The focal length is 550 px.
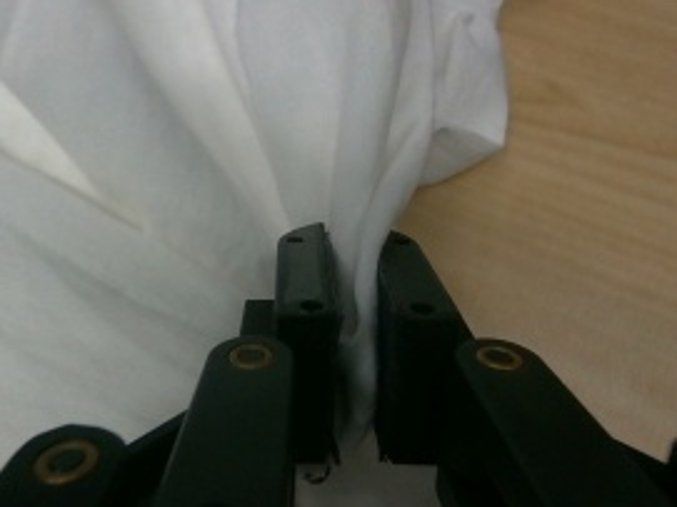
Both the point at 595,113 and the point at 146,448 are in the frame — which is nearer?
the point at 146,448

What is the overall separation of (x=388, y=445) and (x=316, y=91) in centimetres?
7.5

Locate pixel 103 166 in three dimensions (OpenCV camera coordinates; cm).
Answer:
(-5.3, -2.0, 11.9)

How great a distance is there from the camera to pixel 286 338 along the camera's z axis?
74 millimetres

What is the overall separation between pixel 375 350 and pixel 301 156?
0.160ft

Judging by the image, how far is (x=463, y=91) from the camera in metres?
0.128

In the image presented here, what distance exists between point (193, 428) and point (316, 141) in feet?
0.232

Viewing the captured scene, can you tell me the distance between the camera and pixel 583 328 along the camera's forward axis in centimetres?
11.9

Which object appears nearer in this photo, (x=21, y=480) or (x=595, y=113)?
(x=21, y=480)

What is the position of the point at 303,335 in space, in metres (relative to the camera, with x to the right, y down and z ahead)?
(-0.005, 0.011, 0.074)

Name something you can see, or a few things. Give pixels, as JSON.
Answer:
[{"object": "cloth", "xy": [73, 201]}]

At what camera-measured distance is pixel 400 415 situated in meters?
0.076

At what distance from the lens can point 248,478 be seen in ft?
0.168

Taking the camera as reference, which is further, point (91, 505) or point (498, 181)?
point (498, 181)

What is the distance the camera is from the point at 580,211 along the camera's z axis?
0.132 metres

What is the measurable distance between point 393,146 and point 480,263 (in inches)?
1.45

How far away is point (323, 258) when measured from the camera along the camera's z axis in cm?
8.9

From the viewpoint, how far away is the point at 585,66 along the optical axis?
6.00 inches
